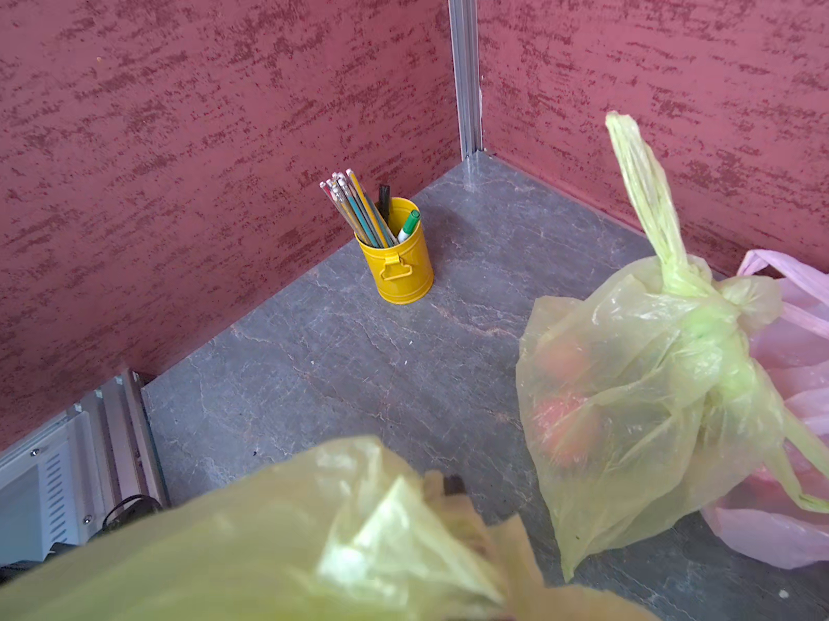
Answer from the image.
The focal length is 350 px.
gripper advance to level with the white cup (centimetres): White cup not found.
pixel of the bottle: Not in frame.
